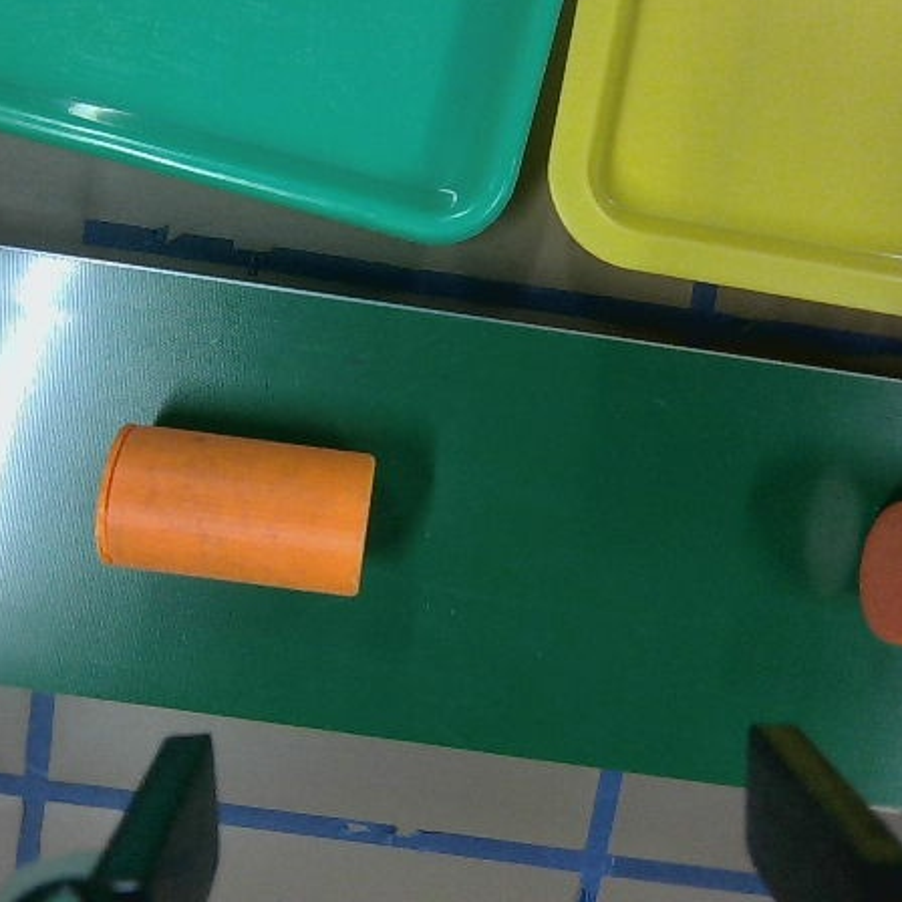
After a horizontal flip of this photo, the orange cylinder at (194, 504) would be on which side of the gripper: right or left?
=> right
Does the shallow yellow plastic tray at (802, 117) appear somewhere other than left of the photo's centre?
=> yes
